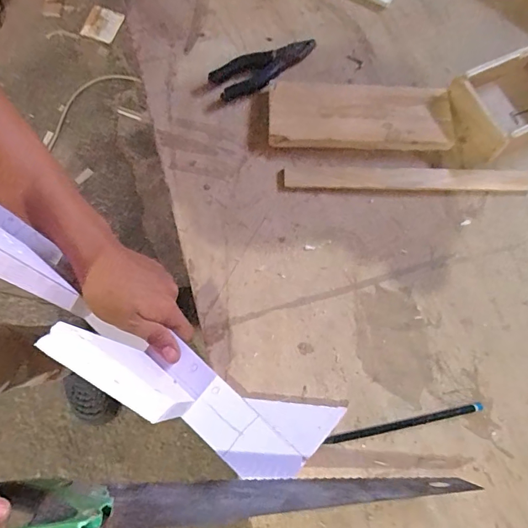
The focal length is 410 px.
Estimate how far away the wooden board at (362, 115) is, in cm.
50.1
